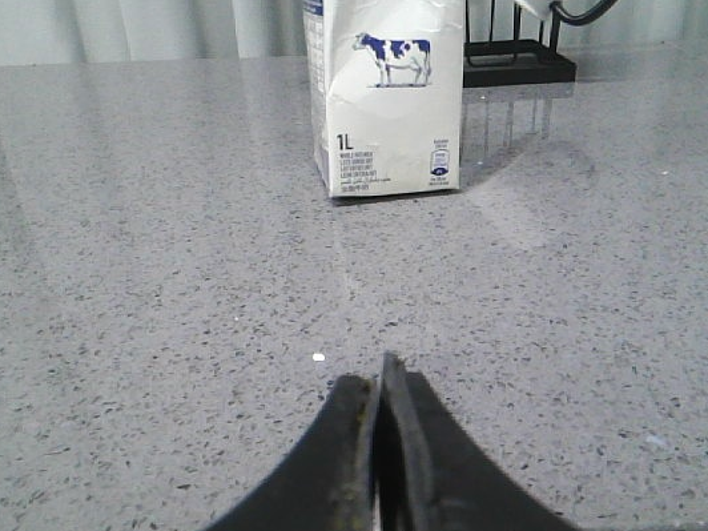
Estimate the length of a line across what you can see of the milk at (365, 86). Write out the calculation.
Physical size ≈ 8.0 cm
Edge pixels: (310, 86), (461, 86)
Size in pixels = 461 - 310 = 151 px
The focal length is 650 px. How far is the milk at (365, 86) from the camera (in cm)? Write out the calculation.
Depth = focal length * physical size / size in pixels = 650 * 8.0 / 151 = 34.4 cm
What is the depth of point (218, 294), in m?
0.280
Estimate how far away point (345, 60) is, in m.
0.322
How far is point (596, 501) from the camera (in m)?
0.177
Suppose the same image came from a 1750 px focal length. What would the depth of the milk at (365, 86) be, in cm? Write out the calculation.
Depth = focal length * physical size / size in pixels = 1750 * 8.0 / 151 = 92.7 cm
